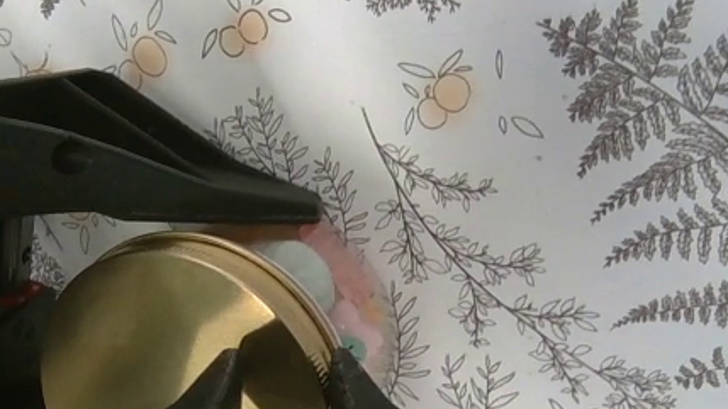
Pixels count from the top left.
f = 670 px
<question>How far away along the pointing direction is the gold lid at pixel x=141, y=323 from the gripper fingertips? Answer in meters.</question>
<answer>0.012 m</answer>
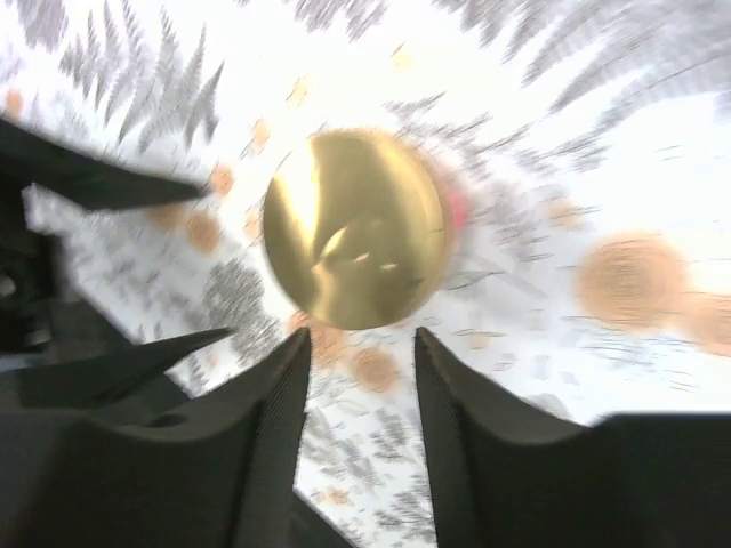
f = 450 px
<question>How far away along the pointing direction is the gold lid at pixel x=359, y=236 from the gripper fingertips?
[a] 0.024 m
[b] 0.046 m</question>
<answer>b</answer>
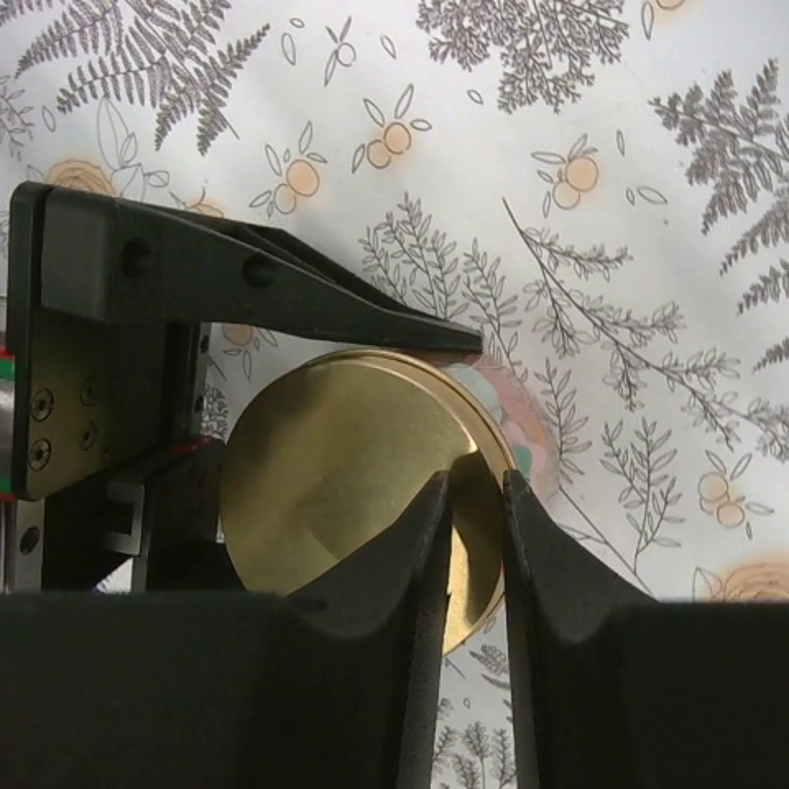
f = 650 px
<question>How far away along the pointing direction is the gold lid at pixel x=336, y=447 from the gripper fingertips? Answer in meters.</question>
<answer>0.012 m</answer>
